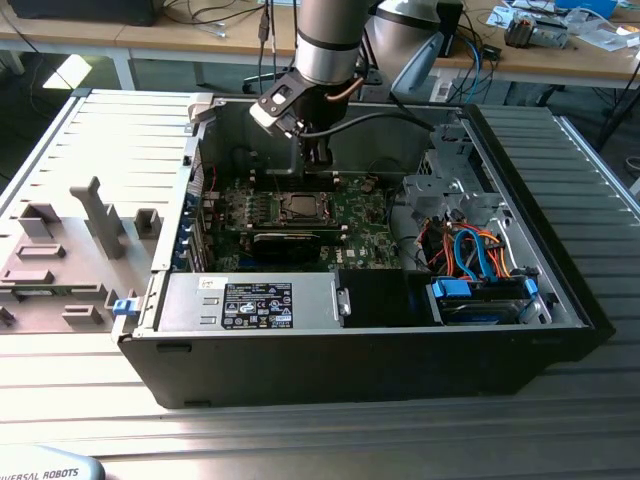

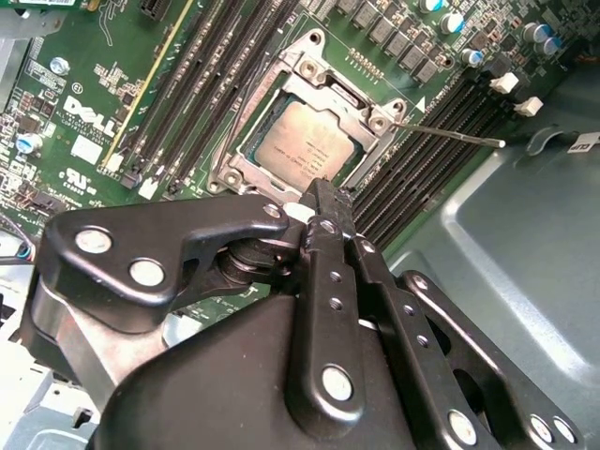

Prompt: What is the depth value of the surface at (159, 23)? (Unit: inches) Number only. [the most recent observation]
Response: 6.8

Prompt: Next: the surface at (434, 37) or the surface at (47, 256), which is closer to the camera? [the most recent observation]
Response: surface at (47, 256)

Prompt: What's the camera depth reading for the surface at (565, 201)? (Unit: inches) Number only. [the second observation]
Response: 6.5

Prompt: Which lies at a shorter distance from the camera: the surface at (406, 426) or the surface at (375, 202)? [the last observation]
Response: surface at (406, 426)

